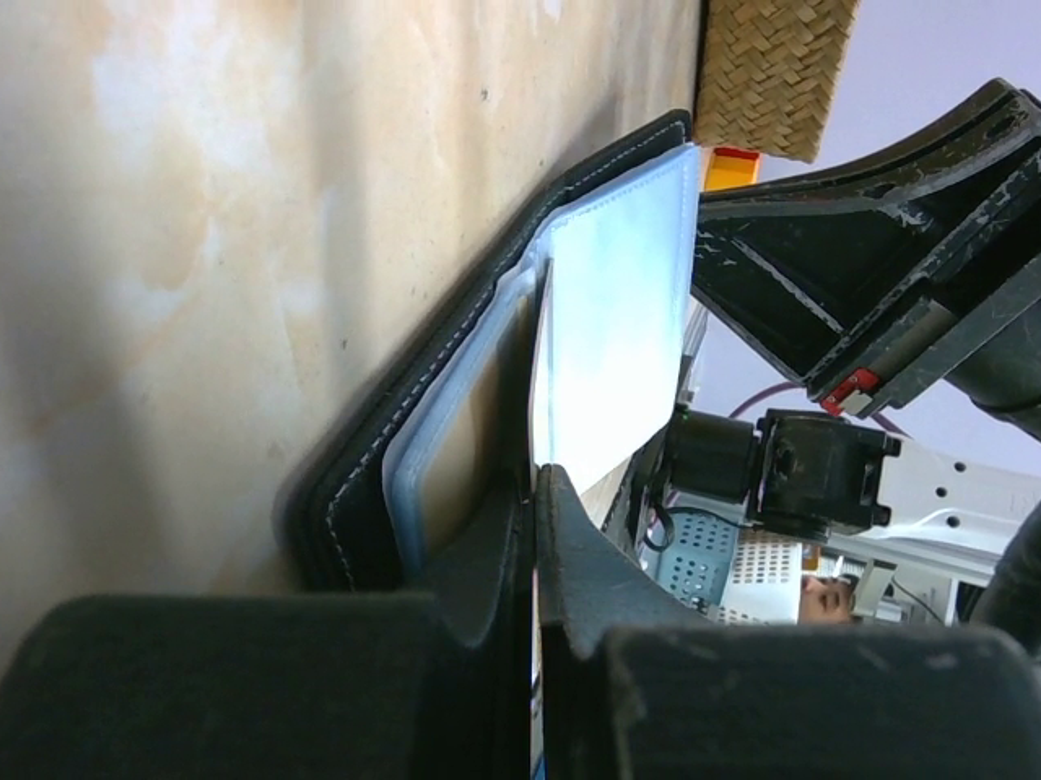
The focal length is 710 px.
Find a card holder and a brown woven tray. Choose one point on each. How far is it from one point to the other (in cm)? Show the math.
Card holder: pixel (337, 527), depth ~ 9.2 cm
Brown woven tray: pixel (773, 39), depth ~ 29.8 cm
Offset across the image ~ 21.1 cm
Depth offset = 29.8 - 9.2 = 20.6 cm
Total distance = sqrt(offset across the image**2 + depth offset**2) = sqrt(21.1**2 + 20.6**2) = 29.5 cm
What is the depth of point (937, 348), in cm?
20.7
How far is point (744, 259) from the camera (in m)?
0.232
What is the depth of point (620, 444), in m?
0.213
